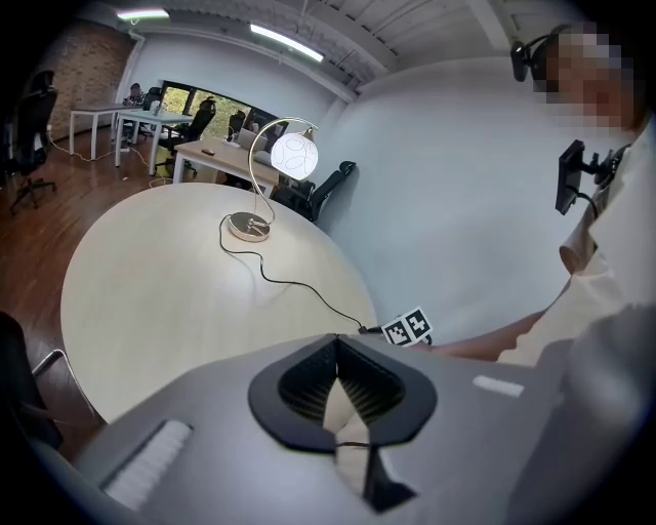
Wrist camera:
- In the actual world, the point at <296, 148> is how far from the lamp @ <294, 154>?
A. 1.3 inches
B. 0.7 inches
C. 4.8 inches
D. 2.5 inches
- B.
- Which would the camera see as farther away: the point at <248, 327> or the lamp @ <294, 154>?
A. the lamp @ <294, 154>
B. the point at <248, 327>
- A.
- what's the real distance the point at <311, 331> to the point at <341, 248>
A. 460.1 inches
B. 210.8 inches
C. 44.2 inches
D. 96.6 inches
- C.
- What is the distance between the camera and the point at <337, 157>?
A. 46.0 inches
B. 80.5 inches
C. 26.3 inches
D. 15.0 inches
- B.
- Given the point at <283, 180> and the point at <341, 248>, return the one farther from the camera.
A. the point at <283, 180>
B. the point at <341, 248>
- A.
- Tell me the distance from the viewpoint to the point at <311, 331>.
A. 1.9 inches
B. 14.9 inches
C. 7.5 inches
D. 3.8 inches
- B.
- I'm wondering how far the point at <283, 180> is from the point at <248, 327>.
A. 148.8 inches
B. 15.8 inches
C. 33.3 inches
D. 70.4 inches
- A.
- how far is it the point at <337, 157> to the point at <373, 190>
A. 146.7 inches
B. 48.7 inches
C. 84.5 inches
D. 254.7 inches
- B.
